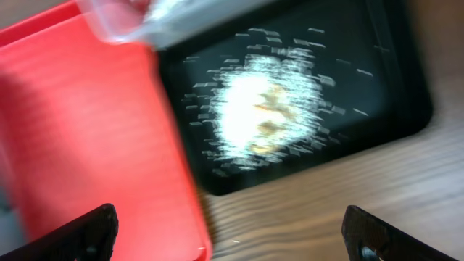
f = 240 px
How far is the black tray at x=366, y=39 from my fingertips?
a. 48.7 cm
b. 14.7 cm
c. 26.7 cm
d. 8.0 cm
c.

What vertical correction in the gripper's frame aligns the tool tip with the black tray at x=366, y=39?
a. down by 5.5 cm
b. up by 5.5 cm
b.

